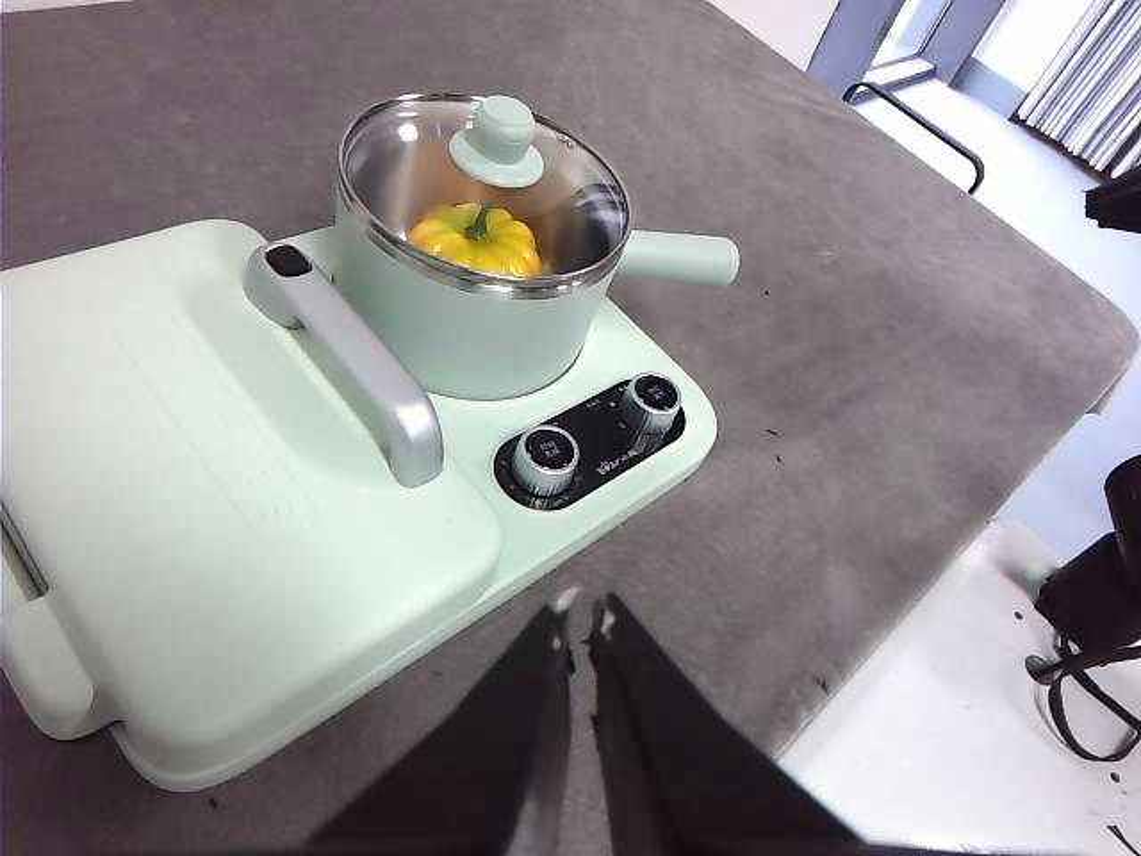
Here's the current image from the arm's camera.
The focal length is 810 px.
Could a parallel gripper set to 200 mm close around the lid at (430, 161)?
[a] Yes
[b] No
[a] Yes
